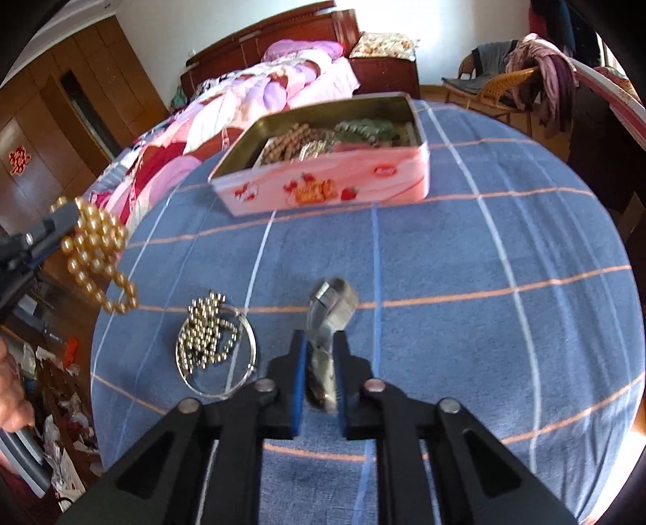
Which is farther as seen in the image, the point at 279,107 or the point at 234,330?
the point at 279,107

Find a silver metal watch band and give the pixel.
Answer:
[333,301]

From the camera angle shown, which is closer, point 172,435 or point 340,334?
point 172,435

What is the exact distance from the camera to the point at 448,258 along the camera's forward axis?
14.5 centimetres

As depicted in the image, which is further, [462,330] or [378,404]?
[462,330]

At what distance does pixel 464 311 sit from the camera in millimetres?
124

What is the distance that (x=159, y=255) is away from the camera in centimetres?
24.3

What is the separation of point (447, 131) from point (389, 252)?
192mm

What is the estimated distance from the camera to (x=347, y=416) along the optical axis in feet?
0.22

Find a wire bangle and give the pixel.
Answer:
(254, 350)

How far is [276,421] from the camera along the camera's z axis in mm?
65

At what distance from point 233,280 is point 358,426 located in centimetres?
15.5

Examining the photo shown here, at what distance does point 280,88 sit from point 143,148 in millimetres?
644

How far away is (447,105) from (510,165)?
15.5cm

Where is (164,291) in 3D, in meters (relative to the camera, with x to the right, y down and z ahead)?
(-0.147, 0.015, 0.209)

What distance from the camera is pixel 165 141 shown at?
2.372ft

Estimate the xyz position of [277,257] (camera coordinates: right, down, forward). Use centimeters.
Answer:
(-2.9, -1.4, 19.0)

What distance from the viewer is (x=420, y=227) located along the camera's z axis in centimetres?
16.6

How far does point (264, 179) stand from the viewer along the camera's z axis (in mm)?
195
